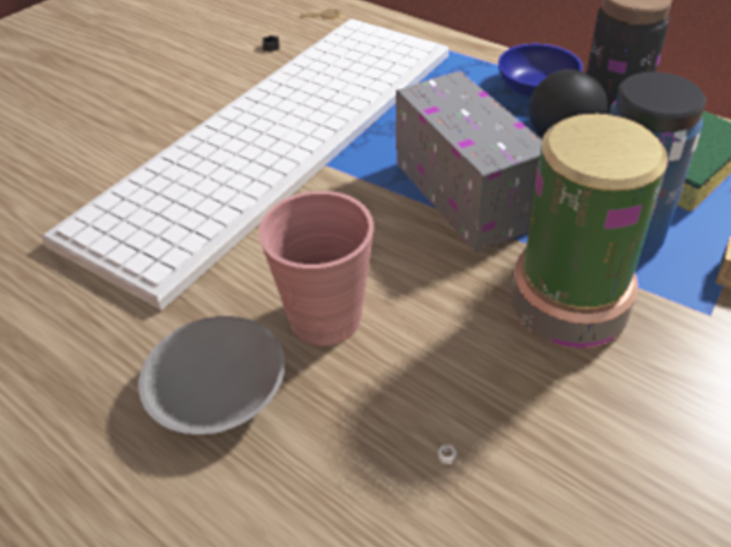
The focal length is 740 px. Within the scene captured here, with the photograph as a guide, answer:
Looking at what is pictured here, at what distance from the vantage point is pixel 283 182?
2.060ft

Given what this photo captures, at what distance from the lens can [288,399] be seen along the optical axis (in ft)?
1.613

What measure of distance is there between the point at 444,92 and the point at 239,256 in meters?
0.215

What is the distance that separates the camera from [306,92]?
0.723m

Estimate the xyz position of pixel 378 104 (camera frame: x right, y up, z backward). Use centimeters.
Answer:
(1.3, 16.4, -70.7)

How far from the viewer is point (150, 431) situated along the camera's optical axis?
18.87 inches

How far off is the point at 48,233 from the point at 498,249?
1.173 ft

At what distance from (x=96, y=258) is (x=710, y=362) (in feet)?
1.481

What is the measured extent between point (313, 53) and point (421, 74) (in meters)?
0.119

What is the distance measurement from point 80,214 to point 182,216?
0.083 m

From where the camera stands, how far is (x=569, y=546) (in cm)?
41.7

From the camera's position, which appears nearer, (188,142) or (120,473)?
(120,473)

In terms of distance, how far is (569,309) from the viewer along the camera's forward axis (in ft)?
1.608

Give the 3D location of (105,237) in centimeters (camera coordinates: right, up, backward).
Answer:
(-20.3, 2.9, -58.3)

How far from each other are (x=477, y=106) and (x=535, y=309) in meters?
0.182

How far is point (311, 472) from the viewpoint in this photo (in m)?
0.455

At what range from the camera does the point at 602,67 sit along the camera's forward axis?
2.184ft

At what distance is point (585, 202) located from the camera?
0.424 meters

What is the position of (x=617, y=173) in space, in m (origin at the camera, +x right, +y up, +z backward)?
(0.144, 0.057, -0.415)
